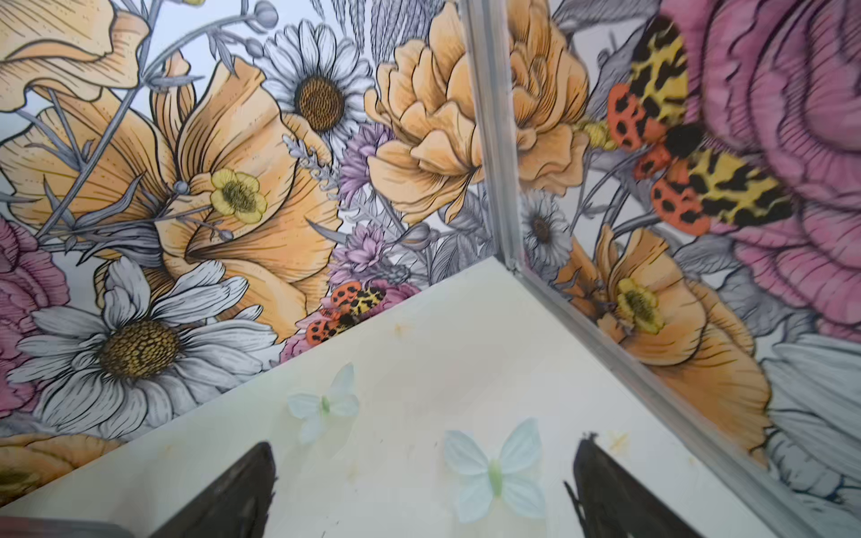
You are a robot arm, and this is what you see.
Where does the yellow bloom at pixel <76, 57> sit, left or right, with respect to the gripper? Use a full sentence. Answer: To center on the yellow bloom at pixel <76, 57>, the arm must translate left.
Would moving the gripper 60 centimeters in its pointing direction leave it still before the yellow bloom at pixel <76, 57>? Answer: No
